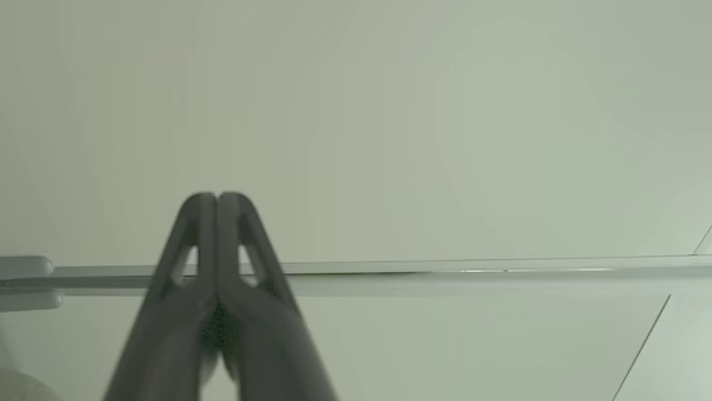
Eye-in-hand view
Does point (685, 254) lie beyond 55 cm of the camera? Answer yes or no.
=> Yes.
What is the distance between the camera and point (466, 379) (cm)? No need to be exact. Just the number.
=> 116
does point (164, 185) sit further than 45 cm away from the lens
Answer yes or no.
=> Yes.
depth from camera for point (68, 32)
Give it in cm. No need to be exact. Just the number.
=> 61
